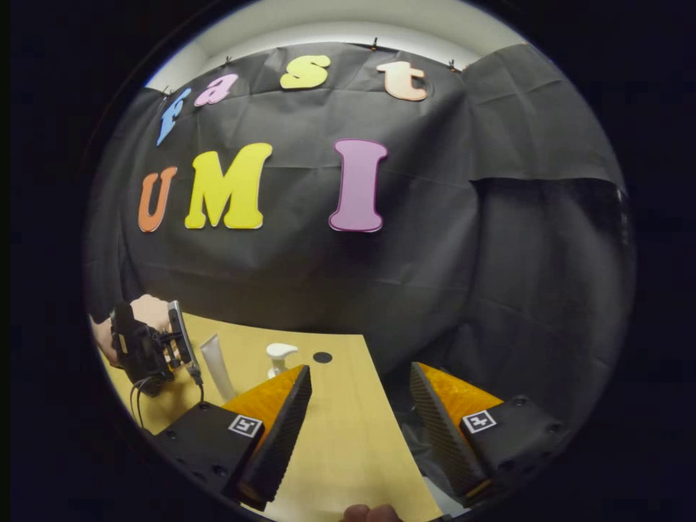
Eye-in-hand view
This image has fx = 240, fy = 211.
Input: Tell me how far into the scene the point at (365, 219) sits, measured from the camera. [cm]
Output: 71.7 cm
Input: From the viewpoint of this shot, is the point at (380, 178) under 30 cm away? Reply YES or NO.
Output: NO
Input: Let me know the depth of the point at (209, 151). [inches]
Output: 25.6 in
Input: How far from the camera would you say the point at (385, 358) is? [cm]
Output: 81.8 cm
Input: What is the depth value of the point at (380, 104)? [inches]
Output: 26.5 in
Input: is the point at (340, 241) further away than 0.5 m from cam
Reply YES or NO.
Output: YES
